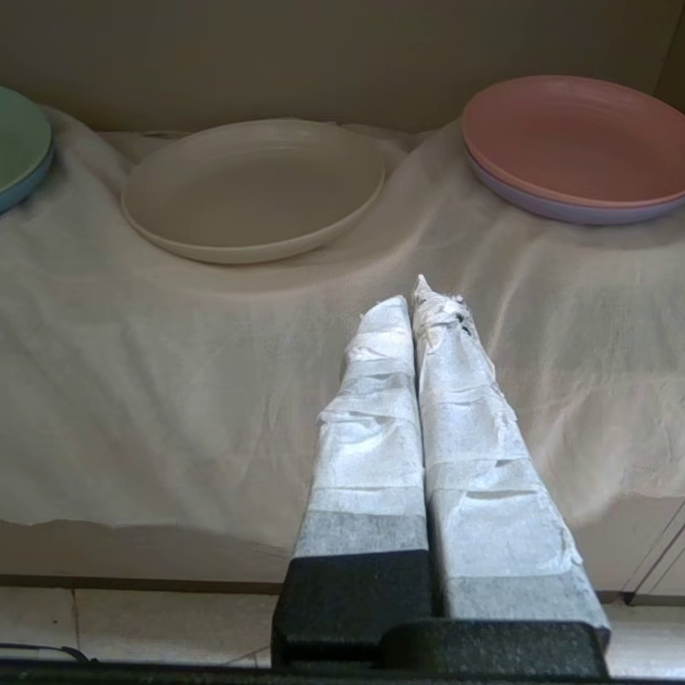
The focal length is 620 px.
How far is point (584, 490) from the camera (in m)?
0.515
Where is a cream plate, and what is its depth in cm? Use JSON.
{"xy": [254, 186], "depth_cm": 49.9}
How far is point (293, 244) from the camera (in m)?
0.422
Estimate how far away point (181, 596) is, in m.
0.727
